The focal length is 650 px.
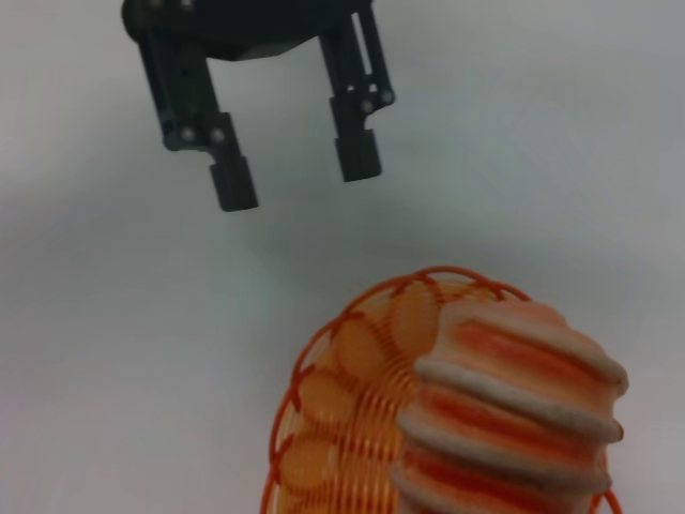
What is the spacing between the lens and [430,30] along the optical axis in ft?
1.306

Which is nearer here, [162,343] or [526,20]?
[162,343]

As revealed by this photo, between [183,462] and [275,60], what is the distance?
0.225 meters

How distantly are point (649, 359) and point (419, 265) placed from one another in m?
0.122

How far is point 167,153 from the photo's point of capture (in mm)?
343

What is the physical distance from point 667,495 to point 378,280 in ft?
0.537

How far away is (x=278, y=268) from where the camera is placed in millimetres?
322

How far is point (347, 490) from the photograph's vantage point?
10.65 inches

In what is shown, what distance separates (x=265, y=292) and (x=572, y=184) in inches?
7.07

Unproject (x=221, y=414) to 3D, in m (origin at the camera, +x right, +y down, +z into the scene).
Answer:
(-0.057, 0.070, 0.290)

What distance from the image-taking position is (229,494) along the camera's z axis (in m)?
0.277

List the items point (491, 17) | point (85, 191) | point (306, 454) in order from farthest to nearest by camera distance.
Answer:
point (491, 17)
point (85, 191)
point (306, 454)

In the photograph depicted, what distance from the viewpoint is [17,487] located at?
270mm

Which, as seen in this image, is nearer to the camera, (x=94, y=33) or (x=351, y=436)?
(x=351, y=436)

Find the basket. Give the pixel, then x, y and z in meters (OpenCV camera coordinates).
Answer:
(343,407), at (-0.003, 0.066, 0.286)

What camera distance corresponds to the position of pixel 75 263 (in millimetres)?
313

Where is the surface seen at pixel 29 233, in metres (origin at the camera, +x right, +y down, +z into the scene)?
(-0.155, -0.012, 0.316)

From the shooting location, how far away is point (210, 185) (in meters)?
0.339
